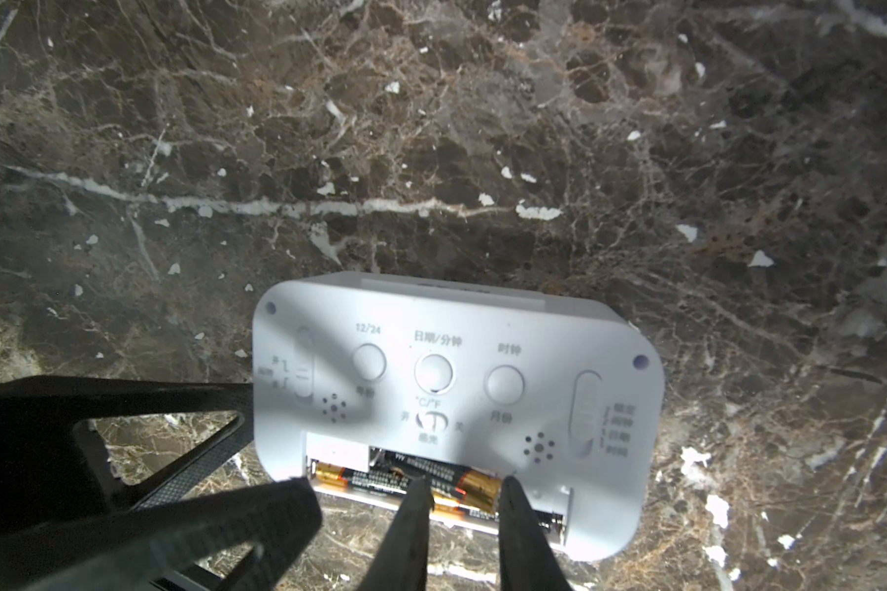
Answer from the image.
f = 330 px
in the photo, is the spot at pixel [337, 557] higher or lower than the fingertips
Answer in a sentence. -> In the photo, the spot at pixel [337, 557] appears lower than the fingertips.
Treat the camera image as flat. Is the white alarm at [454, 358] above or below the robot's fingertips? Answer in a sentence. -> The white alarm at [454, 358] appears above the robot's fingertips in the camera image.
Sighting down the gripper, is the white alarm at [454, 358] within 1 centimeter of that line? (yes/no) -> no
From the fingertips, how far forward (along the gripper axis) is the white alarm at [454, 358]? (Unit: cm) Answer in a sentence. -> Looking down the gripper's axis, the fingertips are behind the white alarm at [454, 358] by 2.5 centimeters.
